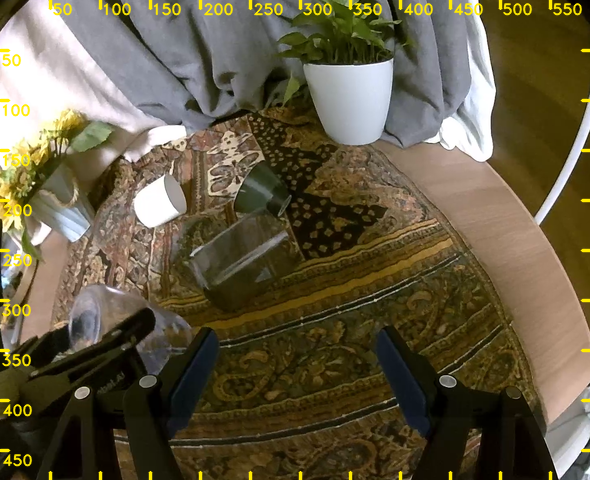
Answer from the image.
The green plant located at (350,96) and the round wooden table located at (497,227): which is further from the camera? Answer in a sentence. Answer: Depth comparison of the green plant located at (350,96) and the round wooden table located at (497,227): the farther is the green plant.
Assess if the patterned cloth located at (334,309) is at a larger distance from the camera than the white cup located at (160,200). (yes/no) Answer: no
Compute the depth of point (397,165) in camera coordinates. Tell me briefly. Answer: Measured from the camera, point (397,165) is 35.4 cm away.
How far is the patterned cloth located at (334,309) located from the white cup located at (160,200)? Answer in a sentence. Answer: The 3D distance between the patterned cloth located at (334,309) and the white cup located at (160,200) comes to 27.2 cm.
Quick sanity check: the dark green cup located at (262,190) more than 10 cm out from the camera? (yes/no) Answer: yes
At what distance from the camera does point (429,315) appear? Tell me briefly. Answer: The camera is separated from point (429,315) by 21.3 cm.
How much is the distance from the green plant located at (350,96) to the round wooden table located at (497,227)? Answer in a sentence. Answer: The estimated distance from the round wooden table located at (497,227) to the green plant located at (350,96) is 27.3 cm.
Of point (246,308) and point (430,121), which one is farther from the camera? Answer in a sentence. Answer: Between point (430,121) and point (246,308), the greater distance from the camera belongs to point (430,121).
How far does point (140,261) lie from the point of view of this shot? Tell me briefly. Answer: The depth of point (140,261) is 32.5 cm.
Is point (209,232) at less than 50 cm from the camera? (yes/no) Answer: yes
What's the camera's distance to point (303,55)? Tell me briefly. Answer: The depth of point (303,55) is 28.8 cm.
